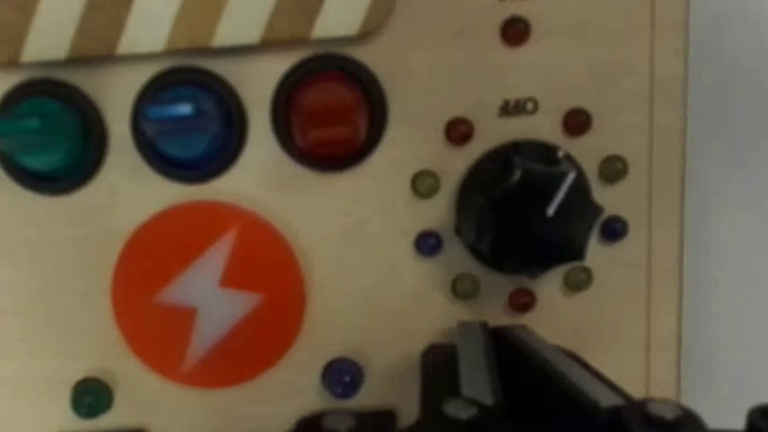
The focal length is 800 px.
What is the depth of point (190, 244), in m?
0.16
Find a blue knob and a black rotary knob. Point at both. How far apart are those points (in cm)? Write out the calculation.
Blue knob: pixel (186, 124), depth ≈ 15.4 cm
Black rotary knob: pixel (523, 212), depth ≈ 14.6 cm
Offset across the image ≈ 6.5 cm
Depth offset = 15.4 − 14.6 = 0.8 cm
Straight-line distance = √(offset across the image² + depth offset²) = √(6.5² + 0.8²) = 6.5 cm
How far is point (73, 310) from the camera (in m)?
0.17
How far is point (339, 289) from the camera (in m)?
0.16
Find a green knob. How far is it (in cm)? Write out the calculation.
Pixel: (46, 136)
Edges: (6, 94), (90, 178)
Size in the image = √((90 − 6)² + (178 − 94)²) = 119 px
True size ≈ 2.3 cm
Distance = focal length × true size ÷ size in the image = 800 × 2.3 ÷ 119 = 15.5 cm
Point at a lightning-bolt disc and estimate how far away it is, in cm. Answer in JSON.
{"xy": [208, 294], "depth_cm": 16.6}
